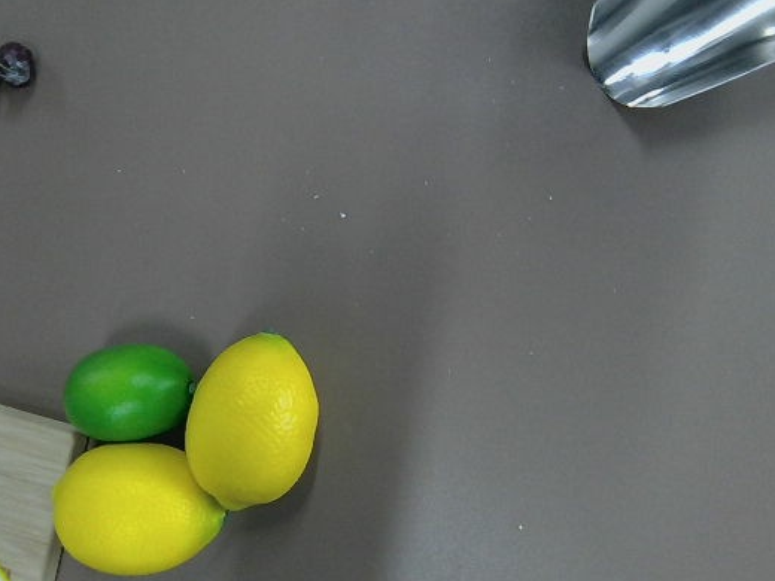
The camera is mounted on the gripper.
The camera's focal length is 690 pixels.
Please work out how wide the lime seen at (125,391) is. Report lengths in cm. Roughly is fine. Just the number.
6
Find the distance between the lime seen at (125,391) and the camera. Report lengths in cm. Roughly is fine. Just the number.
36
